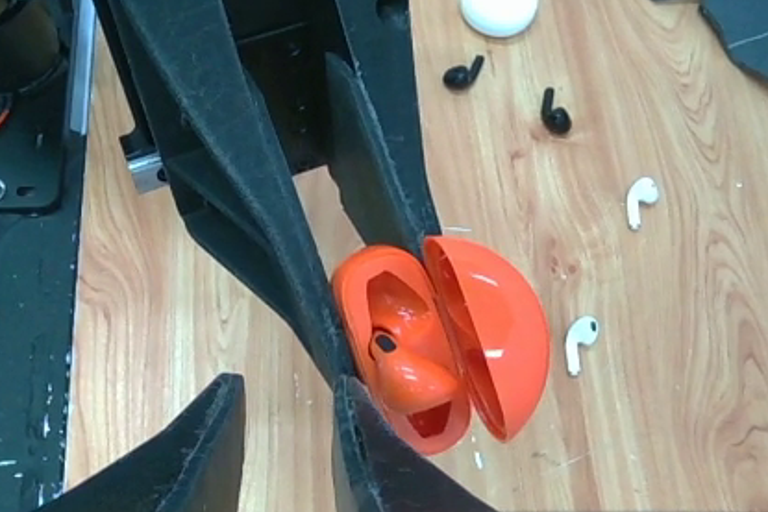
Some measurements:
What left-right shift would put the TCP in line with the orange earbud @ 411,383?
right by 0.026 metres
